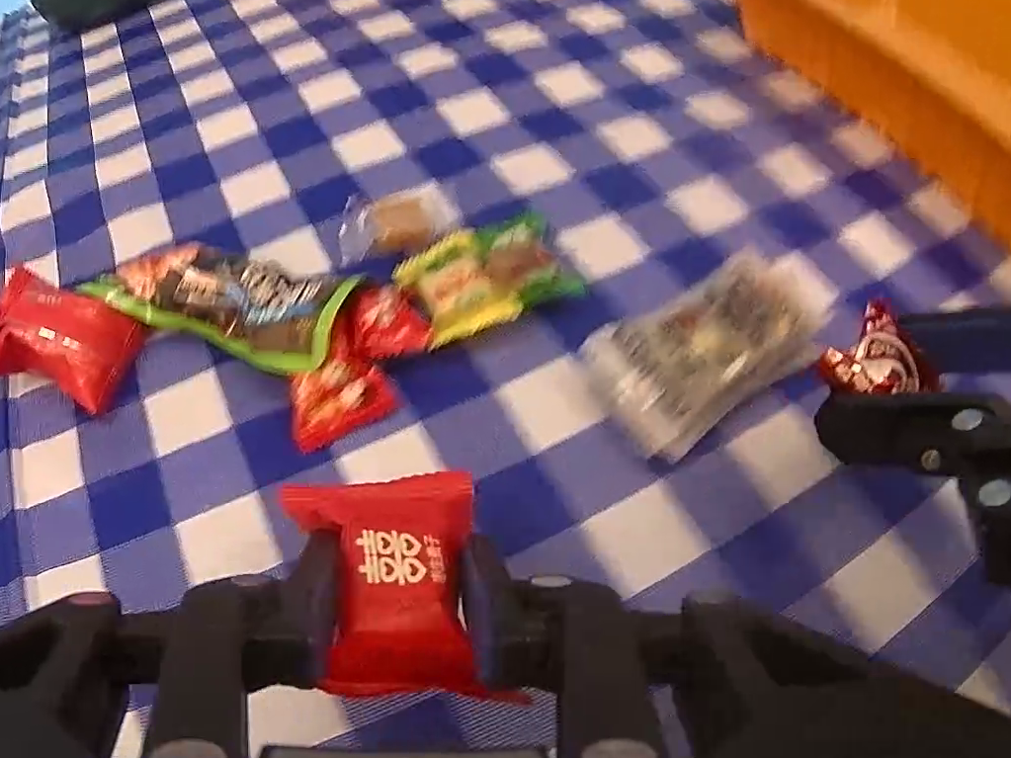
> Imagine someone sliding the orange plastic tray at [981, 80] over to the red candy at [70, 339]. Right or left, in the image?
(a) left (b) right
a
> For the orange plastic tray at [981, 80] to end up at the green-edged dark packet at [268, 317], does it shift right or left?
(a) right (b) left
b
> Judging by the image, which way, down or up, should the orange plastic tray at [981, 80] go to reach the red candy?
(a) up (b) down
b
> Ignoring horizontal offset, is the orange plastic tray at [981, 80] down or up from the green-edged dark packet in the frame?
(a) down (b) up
b
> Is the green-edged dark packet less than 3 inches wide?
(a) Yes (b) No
a
